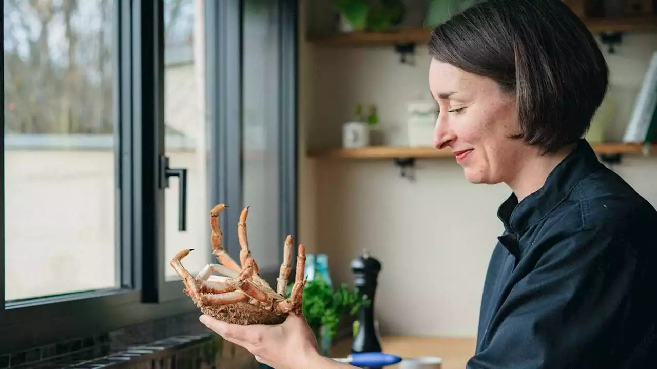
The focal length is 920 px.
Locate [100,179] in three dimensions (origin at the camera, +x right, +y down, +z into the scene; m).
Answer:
(-0.50, -0.01, 2.02)

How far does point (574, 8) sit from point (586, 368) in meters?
2.01

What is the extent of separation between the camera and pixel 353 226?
10.5ft

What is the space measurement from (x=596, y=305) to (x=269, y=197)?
6.01 feet

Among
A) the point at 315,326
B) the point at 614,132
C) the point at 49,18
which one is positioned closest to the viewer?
the point at 49,18

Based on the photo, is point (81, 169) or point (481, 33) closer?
point (481, 33)

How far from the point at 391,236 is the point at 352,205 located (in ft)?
0.57

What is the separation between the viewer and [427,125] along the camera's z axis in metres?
3.01

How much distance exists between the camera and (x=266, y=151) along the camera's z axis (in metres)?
2.91

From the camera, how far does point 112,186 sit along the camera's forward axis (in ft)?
6.70

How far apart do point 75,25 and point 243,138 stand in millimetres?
812

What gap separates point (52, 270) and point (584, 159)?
3.53ft

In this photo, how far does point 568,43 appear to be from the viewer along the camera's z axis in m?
1.33

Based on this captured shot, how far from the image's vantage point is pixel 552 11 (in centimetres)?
134

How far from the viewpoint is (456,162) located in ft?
10.1

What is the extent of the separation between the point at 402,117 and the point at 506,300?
6.46 ft

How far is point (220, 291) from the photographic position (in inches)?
51.8

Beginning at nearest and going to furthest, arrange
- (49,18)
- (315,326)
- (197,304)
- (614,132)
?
1. (197,304)
2. (49,18)
3. (315,326)
4. (614,132)

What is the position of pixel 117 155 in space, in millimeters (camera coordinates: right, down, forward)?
(-466, -65, 2037)

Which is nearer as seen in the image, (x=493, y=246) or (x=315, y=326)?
(x=315, y=326)

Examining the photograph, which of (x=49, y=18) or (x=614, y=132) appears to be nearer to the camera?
(x=49, y=18)

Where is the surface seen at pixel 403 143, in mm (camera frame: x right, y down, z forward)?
(256, -138, 3133)

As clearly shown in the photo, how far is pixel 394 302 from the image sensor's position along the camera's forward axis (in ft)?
10.4
